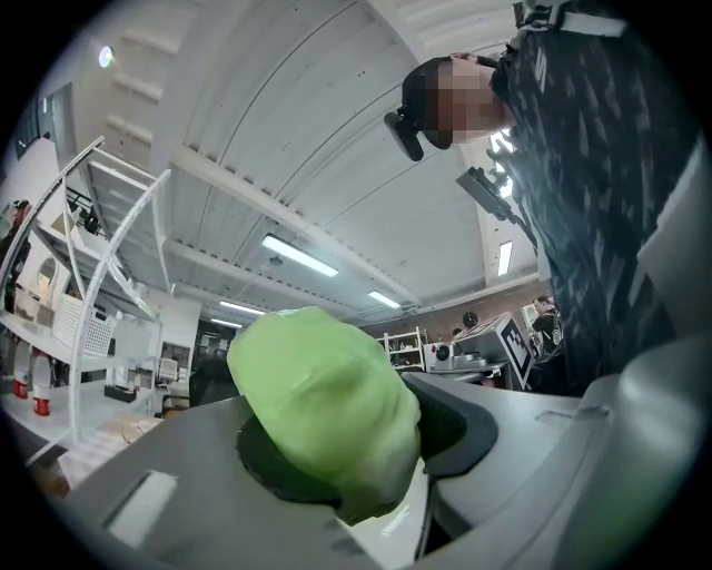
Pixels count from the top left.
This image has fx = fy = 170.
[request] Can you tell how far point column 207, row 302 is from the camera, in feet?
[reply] 14.2 feet
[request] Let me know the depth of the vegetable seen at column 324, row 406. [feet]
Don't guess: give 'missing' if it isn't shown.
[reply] 0.2 feet
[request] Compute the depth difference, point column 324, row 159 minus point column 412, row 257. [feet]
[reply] -5.2 feet
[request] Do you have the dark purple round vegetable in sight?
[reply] no
